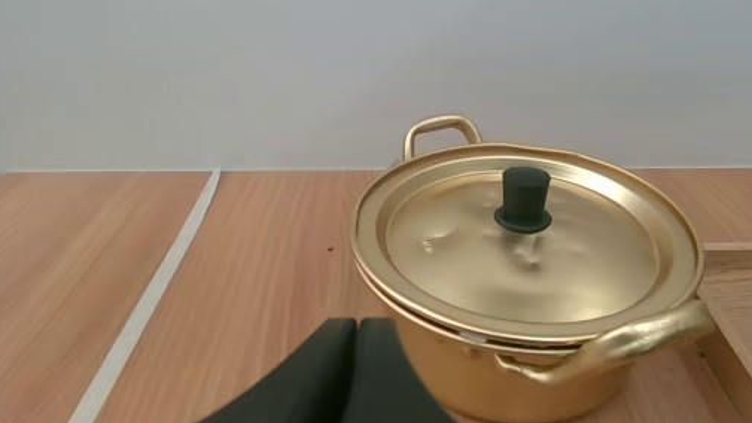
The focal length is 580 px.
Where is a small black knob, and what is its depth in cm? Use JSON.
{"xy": [521, 215], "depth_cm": 27.6}
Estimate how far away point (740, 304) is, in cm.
33.5
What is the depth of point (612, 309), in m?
0.24
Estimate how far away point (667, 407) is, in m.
0.28
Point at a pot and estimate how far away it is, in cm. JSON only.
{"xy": [532, 268], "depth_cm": 25.7}
